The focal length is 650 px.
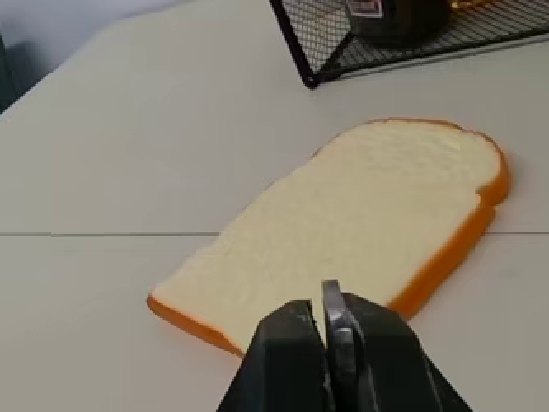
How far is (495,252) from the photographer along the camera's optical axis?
0.234m

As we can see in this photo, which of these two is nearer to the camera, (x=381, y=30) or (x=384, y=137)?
(x=384, y=137)

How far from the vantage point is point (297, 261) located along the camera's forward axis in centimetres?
25.8

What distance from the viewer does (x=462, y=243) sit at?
238 millimetres

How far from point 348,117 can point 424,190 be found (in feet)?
0.364

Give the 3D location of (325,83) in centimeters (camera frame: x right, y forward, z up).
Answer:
(3.1, 41.1, 7.5)

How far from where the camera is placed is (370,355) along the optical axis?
7.6cm

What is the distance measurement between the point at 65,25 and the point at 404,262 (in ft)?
2.471

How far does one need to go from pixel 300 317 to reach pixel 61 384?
0.219 meters

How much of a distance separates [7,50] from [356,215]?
838mm

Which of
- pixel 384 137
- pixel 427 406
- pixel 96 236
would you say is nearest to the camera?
pixel 427 406

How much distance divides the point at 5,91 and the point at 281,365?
940mm

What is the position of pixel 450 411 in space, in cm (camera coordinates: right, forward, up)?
(1.9, 7.0, -2.2)

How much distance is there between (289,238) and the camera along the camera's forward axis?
10.77 inches

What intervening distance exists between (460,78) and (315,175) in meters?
0.102

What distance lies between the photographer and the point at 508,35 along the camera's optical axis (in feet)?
1.143

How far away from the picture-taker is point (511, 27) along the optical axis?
1.198 ft

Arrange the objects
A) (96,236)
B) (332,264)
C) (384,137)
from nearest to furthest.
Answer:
(332,264) → (384,137) → (96,236)

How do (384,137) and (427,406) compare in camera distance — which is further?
(384,137)

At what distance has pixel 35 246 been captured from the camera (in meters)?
0.397

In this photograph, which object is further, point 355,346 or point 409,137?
point 409,137

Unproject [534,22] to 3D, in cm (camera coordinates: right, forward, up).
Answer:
(13.9, 36.0, 9.8)

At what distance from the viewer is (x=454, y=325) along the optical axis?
21.4 centimetres
